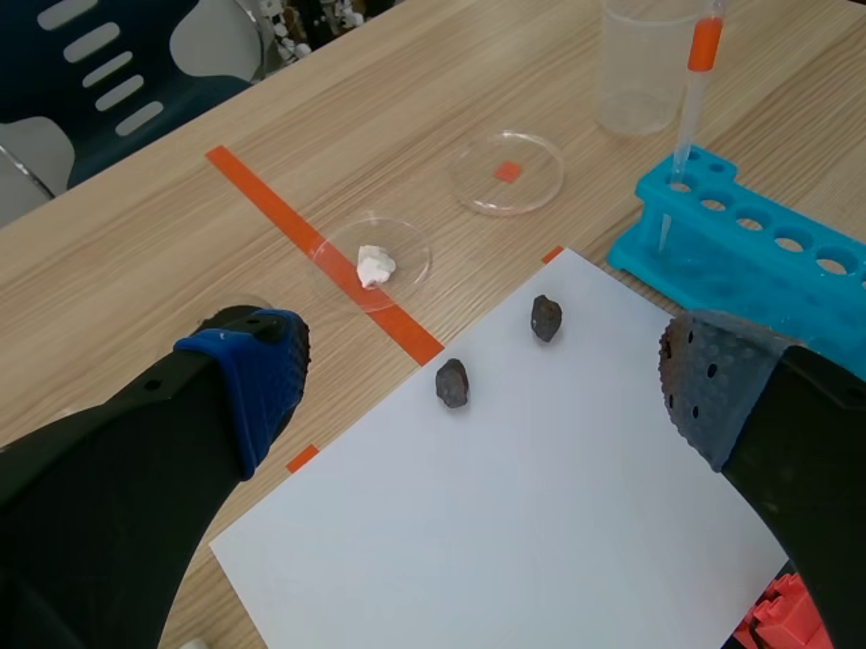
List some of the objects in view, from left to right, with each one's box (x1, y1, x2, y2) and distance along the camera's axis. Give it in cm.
1. dark blue chair: [0, 0, 250, 188], 90.5 cm
2. white paper sheet: [212, 251, 785, 649], 28.9 cm
3. clear petri dish: [310, 212, 432, 312], 38.8 cm
4. white chunk: [357, 245, 396, 288], 37.2 cm
5. dark brown stone: [436, 358, 470, 408], 30.8 cm
6. clear petri dish: [451, 131, 564, 215], 42.8 cm
7. dark brown stone: [530, 295, 563, 342], 32.6 cm
8. clear plastic cup: [597, 0, 704, 135], 37.1 cm
9. blue test tube rack: [608, 147, 866, 380], 34.6 cm
10. plastic pipette: [659, 0, 728, 251], 24.0 cm
11. red plastic brick: [735, 575, 832, 649], 21.7 cm

